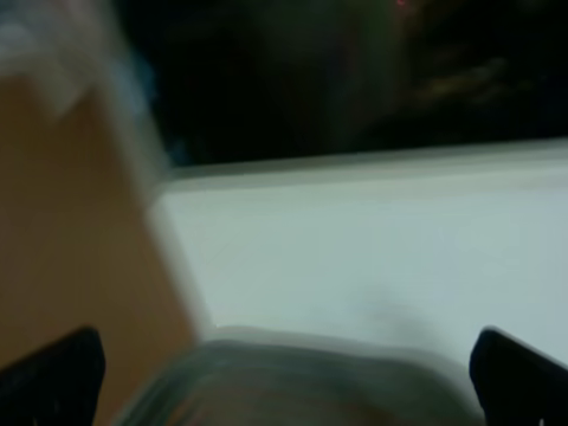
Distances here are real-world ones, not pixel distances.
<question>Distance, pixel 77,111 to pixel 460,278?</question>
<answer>52.8 cm</answer>
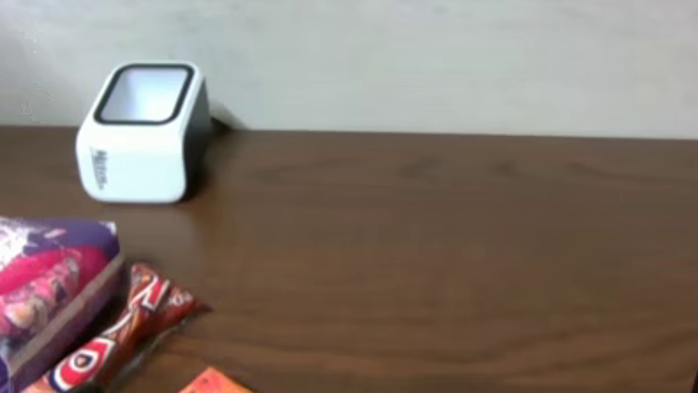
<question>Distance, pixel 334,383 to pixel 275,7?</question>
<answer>38.2 cm</answer>
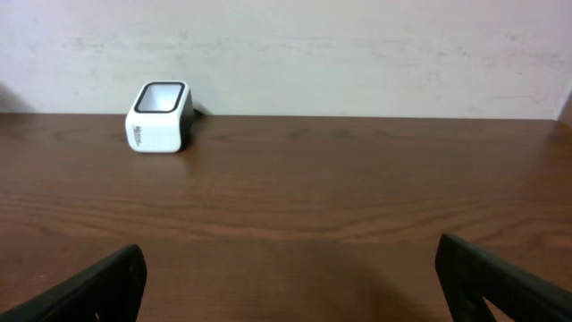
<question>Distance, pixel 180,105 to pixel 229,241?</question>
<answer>25.7 cm</answer>
